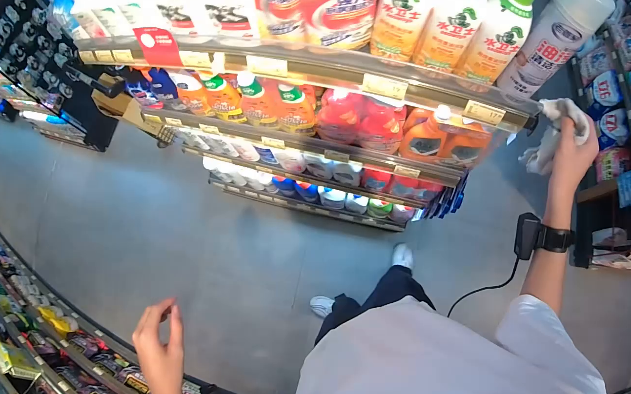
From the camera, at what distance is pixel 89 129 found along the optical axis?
1.513 metres

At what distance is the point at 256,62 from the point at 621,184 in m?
1.772

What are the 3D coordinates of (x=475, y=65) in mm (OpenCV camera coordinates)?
(207, -174, 327)

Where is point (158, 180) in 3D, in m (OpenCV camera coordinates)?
(-0.929, -0.080, 1.599)

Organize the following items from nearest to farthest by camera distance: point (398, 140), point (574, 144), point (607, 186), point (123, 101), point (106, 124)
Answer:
point (574, 144) → point (398, 140) → point (123, 101) → point (607, 186) → point (106, 124)

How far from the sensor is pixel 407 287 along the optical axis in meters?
0.720

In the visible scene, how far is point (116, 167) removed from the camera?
1.651 metres

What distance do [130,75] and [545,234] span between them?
3.262 ft

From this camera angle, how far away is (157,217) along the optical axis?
5.113 feet

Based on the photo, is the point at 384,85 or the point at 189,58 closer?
the point at 384,85

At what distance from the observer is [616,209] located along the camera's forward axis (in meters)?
1.005

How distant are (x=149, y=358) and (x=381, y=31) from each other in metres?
0.517

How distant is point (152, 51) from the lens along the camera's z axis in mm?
454

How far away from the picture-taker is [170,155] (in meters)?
1.667

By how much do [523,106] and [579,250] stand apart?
1.671 meters

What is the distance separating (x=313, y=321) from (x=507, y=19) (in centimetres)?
155.6

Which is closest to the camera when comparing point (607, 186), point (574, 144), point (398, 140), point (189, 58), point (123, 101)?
point (574, 144)

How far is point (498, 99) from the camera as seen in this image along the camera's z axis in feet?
1.221

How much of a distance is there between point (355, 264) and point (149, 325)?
128.7 cm

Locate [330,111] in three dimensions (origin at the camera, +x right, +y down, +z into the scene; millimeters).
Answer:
(28, -175, 596)

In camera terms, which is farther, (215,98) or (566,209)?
(215,98)

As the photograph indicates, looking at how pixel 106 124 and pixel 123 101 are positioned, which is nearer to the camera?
pixel 123 101

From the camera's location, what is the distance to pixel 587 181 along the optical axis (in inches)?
55.67
